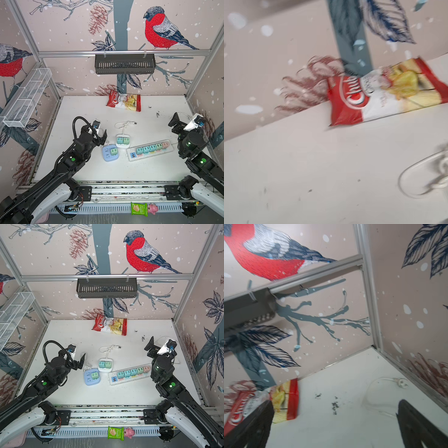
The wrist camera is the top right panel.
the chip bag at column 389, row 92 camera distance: 46 cm
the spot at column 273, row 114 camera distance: 60 cm
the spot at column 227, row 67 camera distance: 52 cm
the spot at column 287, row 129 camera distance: 54 cm
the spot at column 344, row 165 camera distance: 40 cm
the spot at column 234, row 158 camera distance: 51 cm
